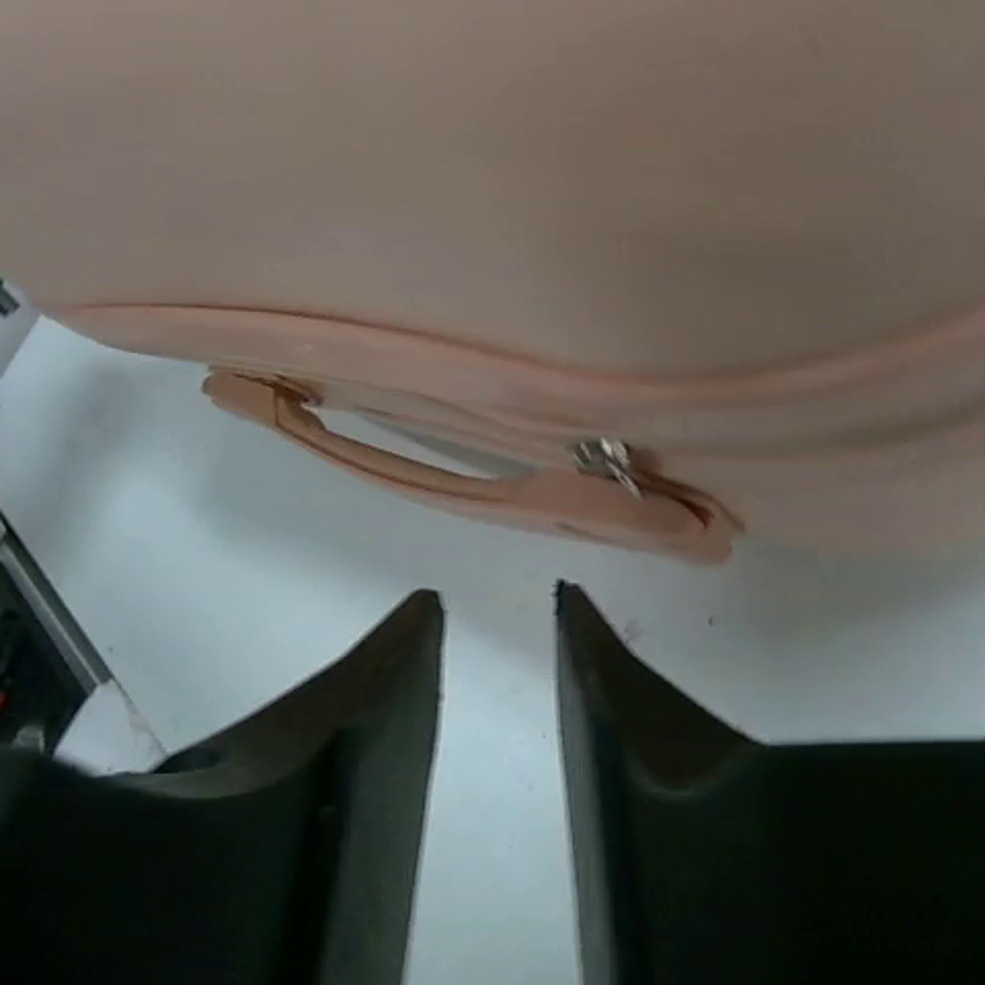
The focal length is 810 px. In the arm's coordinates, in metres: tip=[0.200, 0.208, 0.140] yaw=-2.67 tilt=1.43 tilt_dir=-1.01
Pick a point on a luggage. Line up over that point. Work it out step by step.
Luggage: pixel (799, 271)
Going straight down, the gripper lands at: (731, 738)
Error right in the picture: about 0.068 m
Error up in the picture: about 0.021 m
Picture right, in the arm's axes = (cos(yaw), sin(yaw)) = (cos(-2.67), sin(-2.67)) = (-0.891, -0.454)
Picture up, in the arm's axes = (-sin(yaw), cos(yaw)) = (0.454, -0.891)
Move = error right * picture right + error up * picture up = 0.068 * (-0.891, -0.454) + 0.021 * (0.454, -0.891) = (-0.051, -0.050) m
New position = tip + move = (0.200, 0.208) + (-0.051, -0.050) = (0.149, 0.158) m
Length of the move = sqrt((-0.051)^2 + (-0.050)^2) = 0.071 m
Already lined up (within 0.02 m)? 0.071 >= 0.02, so no
